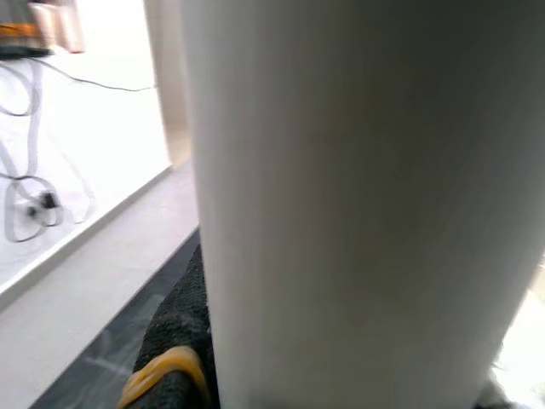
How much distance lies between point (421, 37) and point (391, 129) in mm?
12

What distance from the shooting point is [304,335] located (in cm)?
7.9

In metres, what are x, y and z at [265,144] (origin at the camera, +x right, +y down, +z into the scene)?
(-0.001, -0.009, 0.053)

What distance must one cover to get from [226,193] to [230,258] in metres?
0.013

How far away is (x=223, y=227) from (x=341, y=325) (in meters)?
0.033

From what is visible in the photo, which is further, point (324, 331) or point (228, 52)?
point (324, 331)

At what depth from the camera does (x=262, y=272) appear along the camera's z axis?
6.6 cm

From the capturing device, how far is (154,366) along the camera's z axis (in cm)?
6.3

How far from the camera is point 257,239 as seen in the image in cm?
6.1

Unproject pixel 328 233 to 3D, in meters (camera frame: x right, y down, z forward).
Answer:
(0.010, 0.006, 0.064)

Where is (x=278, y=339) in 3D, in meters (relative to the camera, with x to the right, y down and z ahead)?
(0.001, 0.031, 0.079)

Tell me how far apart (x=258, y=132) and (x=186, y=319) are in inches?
1.78

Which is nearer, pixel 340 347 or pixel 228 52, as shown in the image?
pixel 228 52

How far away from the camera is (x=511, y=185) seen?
0.051 metres

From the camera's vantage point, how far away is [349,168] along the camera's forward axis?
52 millimetres

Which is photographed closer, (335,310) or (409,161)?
(409,161)

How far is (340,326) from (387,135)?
0.147 feet

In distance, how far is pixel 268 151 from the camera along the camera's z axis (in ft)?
0.175

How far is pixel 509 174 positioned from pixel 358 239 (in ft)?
0.079

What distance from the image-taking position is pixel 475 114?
4.7 centimetres

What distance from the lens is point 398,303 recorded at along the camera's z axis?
6.3 cm
